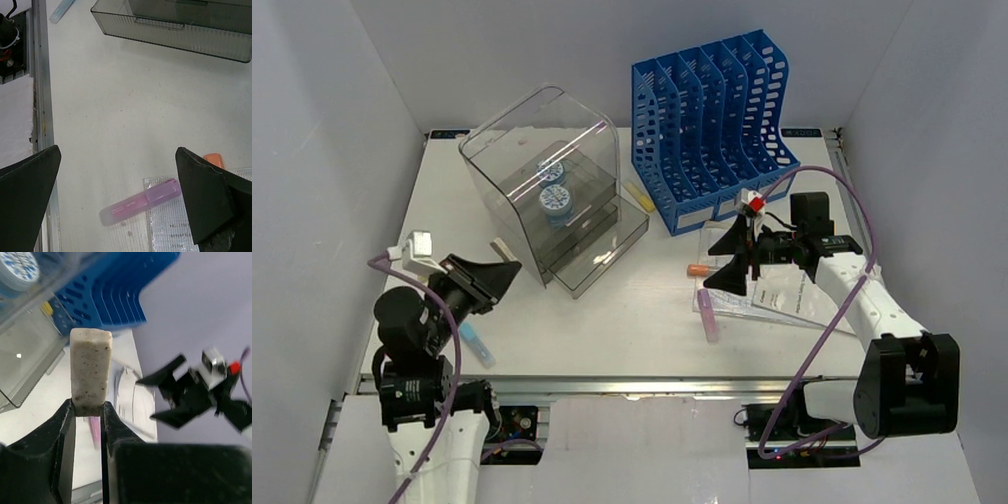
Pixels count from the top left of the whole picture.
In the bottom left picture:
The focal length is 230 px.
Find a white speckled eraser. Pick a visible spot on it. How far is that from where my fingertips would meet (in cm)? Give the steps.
Where the fingertips would meet: at (89, 405), depth: about 14.9 cm
White speckled eraser: at (89, 370), depth: about 12.0 cm
Ahead = object depth - fingertip depth = 12.0 - 14.9 = -2.9 cm
Right of the fingertips: about 0.1 cm
Down from the fingertips: about -2.1 cm
Total distance = sqrt(ahead^2 + right^2 + down^2) = sqrt((-2.9)^2 + 0.1^2 + (-2.1)^2) = 3.6 cm
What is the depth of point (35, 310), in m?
0.547
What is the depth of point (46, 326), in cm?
55.9
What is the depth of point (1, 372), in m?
0.425
